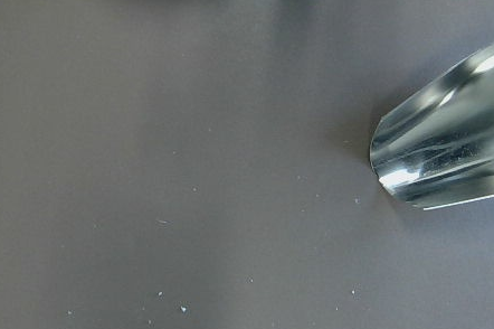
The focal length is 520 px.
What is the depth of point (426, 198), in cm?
36.1
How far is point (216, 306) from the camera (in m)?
0.359
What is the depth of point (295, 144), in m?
0.373
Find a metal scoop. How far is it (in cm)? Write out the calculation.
Position in the image: (487, 131)
Endpoints: (463, 60), (493, 196)
Size in pixels = sqrt((493 - 463)^2 + (196 - 60)^2) = 139 px
Physical size: about 9.6 cm
Depth = focal length * physical size / size in pixels = 520 * 9.6 / 139 = 35.9 cm
